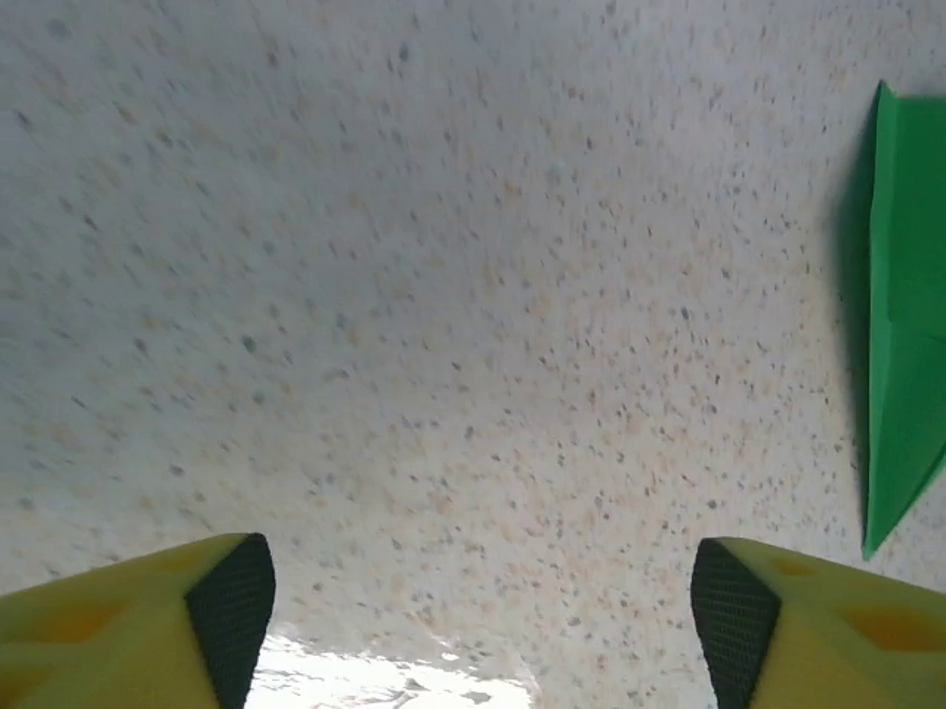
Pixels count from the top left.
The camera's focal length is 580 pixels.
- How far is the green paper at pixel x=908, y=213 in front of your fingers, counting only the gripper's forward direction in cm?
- 19.3 cm forward.
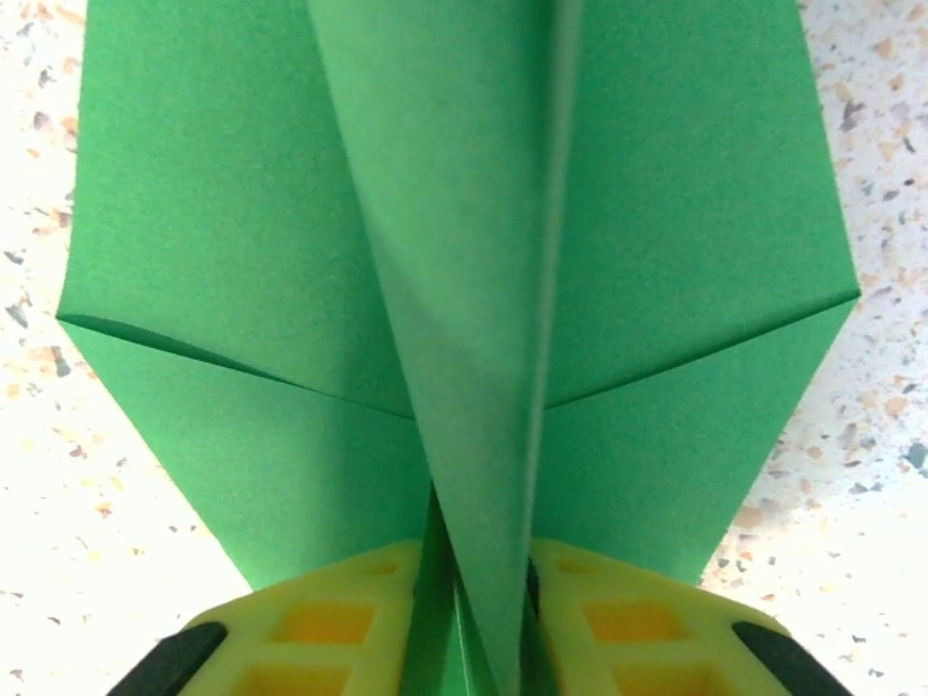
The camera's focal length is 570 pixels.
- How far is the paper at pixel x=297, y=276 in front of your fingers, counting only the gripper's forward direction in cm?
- 0.7 cm forward.
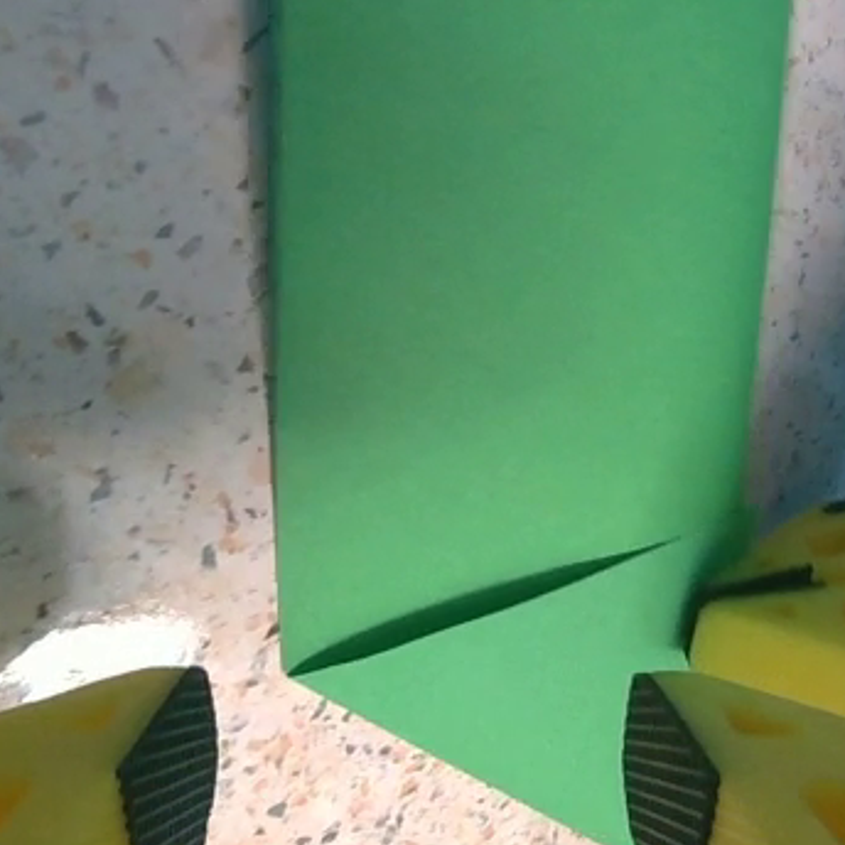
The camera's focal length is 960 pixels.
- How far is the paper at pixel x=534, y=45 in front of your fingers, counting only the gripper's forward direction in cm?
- 5.8 cm forward.
